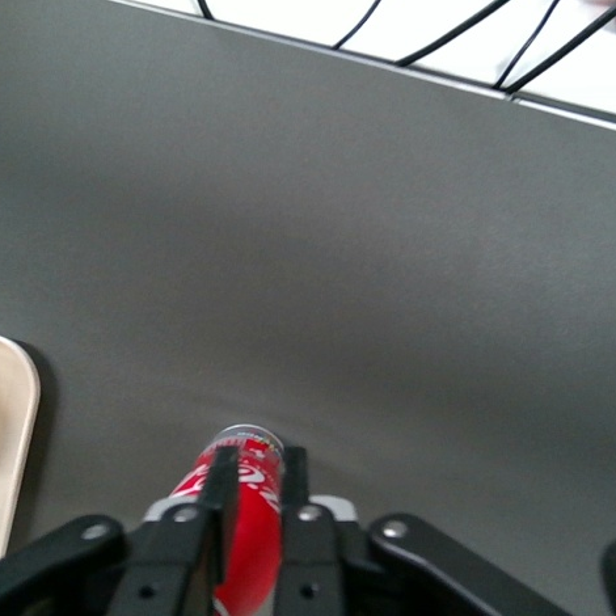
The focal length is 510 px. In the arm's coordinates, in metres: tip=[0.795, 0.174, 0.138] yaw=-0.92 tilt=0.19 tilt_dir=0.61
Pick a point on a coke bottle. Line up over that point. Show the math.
Coke bottle: at (240, 531)
Where the gripper would land: (269, 405)
Error right in the image: about -0.004 m
Error up in the image: about -0.017 m
Image right, in the arm's axes = (cos(yaw), sin(yaw)) = (cos(-0.92), sin(-0.92)) = (0.606, -0.796)
Image up, in the arm's axes = (-sin(yaw), cos(yaw)) = (0.796, 0.606)
Move = error right * image right + error up * image up = -0.004 * (0.606, -0.796) + (-0.017) * (0.796, 0.606) = (-0.016, -0.007) m
Target = tip + move = (0.795, 0.174) + (-0.016, -0.007) = (0.779, 0.167) m
Distance to move = sqrt((-0.016)^2 + (-0.007)^2) = 0.017 m
Lined up already (within 0.02 m)? 0.017 < 0.02, so yes
